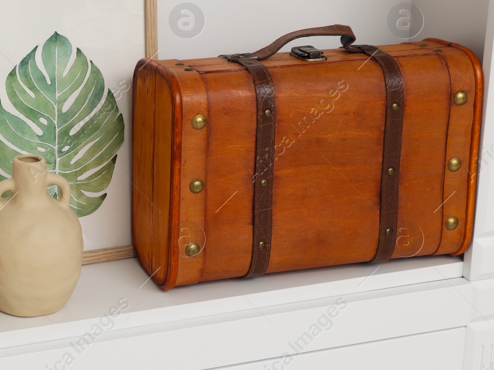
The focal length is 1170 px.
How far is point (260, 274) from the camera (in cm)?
134.6
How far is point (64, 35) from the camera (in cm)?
136.5
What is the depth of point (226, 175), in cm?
130.1
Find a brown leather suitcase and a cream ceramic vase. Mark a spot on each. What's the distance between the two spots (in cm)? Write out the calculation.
Brown leather suitcase: at (303, 156), depth ≈ 131.1 cm
Cream ceramic vase: at (30, 242), depth ≈ 123.9 cm
Offset across the image ≈ 31.5 cm
Depth offset = 131.1 - 123.9 = 7.2 cm
Distance = sqrt(offset across the image^2 + depth offset^2) = sqrt(31.5^2 + 7.2^2) = 32.3 cm
